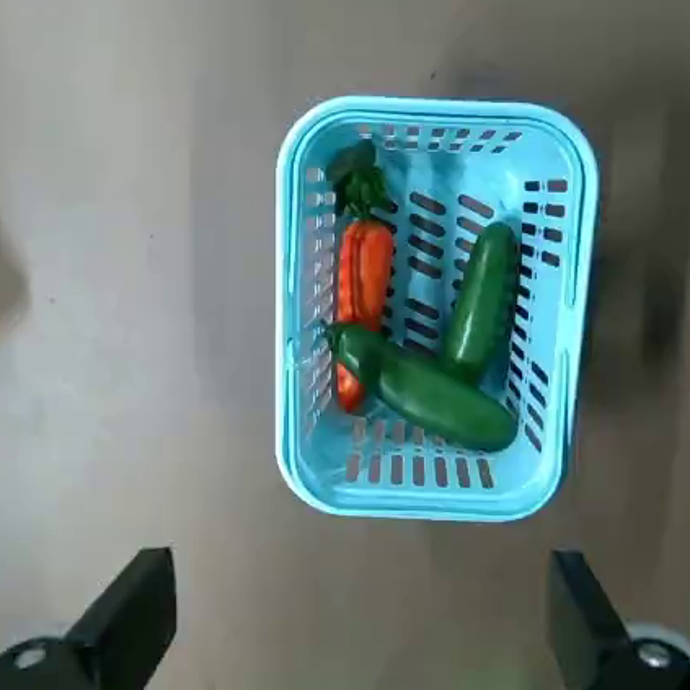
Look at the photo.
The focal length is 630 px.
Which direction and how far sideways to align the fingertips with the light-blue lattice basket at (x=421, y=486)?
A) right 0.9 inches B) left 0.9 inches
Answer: A) right 0.9 inches
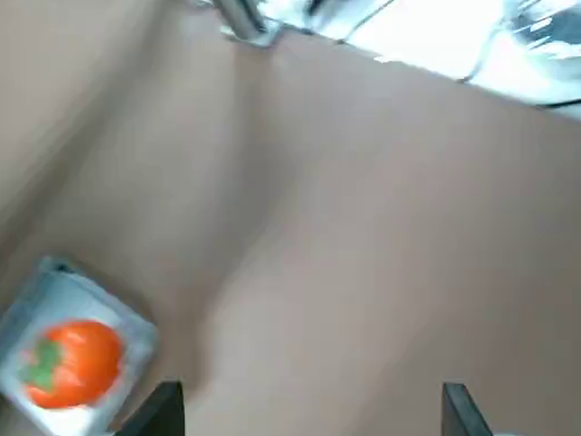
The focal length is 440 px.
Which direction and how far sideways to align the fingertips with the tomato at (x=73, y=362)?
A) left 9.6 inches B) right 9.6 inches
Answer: A) left 9.6 inches
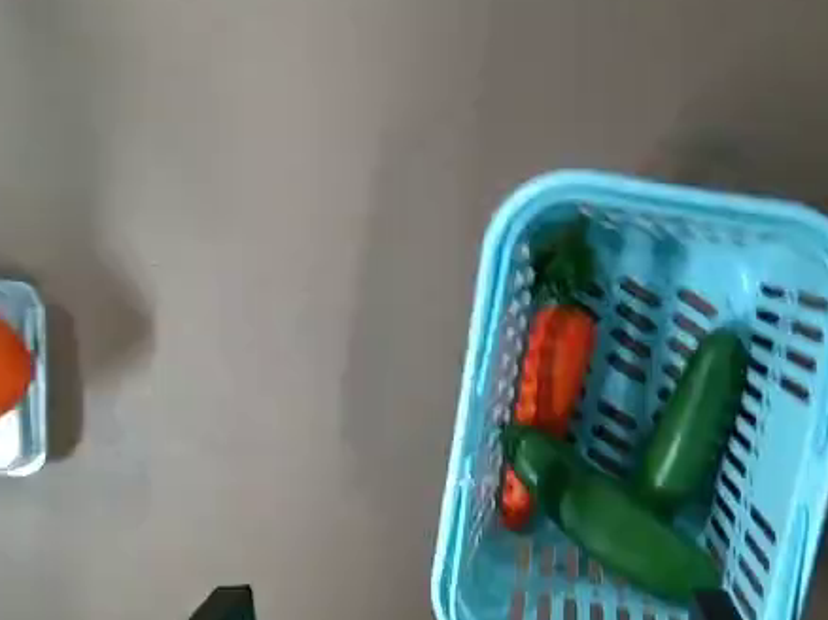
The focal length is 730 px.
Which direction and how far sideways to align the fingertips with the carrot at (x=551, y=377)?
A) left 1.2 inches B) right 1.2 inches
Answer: B) right 1.2 inches
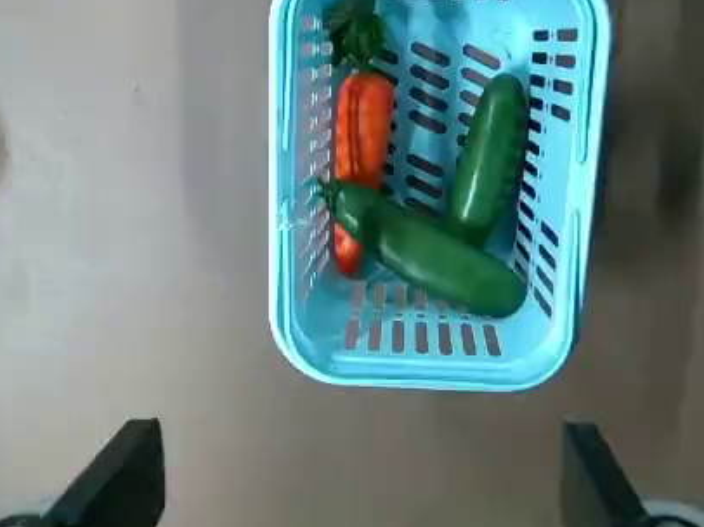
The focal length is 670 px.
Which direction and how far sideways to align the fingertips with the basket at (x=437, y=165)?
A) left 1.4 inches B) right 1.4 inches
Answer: B) right 1.4 inches
